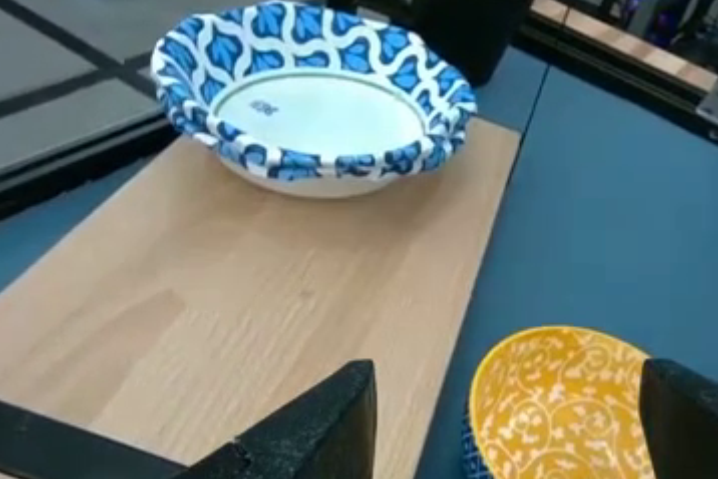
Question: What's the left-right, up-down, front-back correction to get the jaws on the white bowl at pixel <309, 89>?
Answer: 104mm to the left, 26mm up and 346mm forward.

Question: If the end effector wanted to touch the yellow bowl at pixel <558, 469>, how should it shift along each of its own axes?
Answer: Roughly 43mm to the right, 147mm down and 178mm forward.

